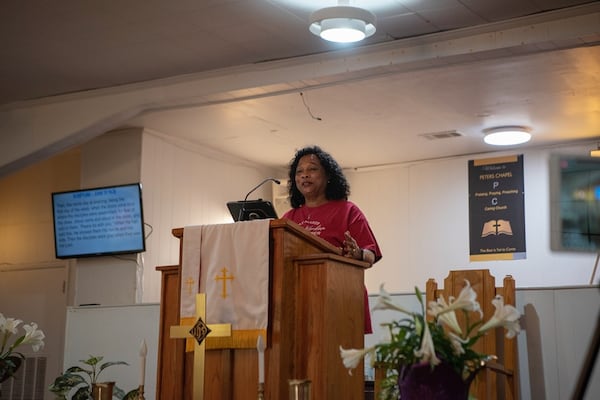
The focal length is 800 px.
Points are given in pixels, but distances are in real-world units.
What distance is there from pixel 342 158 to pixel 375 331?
364 cm

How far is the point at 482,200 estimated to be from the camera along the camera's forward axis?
845 centimetres

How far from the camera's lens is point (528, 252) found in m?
8.09

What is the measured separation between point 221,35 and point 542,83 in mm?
2549

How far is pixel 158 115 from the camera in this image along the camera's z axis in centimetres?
722

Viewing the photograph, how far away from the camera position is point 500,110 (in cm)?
700

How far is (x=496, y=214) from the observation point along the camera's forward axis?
8320 mm

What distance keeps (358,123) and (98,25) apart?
9.45ft

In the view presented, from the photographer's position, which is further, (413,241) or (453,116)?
(413,241)

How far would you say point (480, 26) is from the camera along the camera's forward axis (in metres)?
5.26

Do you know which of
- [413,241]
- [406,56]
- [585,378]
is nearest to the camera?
[585,378]

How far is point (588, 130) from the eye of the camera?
7586 mm

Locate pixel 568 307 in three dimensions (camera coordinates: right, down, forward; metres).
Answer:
(1.53, 0.61, 4.57)

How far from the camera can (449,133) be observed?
7.76m

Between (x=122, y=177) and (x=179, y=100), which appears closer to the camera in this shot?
(x=179, y=100)

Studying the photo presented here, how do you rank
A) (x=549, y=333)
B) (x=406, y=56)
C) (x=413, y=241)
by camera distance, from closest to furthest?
1. (x=549, y=333)
2. (x=406, y=56)
3. (x=413, y=241)

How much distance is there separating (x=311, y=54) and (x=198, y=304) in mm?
3159

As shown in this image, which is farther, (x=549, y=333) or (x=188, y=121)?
(x=188, y=121)

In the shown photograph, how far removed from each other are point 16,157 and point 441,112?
12.2 ft

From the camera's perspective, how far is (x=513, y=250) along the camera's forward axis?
26.8 ft

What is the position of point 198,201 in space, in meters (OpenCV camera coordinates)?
(-1.06, 0.02, 8.34)

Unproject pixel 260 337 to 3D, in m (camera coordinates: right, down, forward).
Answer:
(-0.13, 0.47, 2.72)

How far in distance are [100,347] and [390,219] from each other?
3.92 meters
